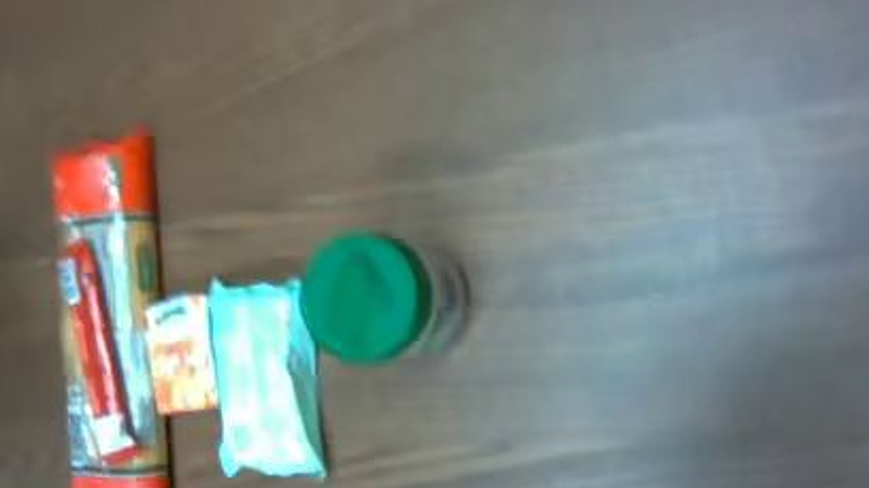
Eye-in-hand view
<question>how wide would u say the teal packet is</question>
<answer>6.6cm.</answer>
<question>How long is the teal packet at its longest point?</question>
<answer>12.4cm.</answer>
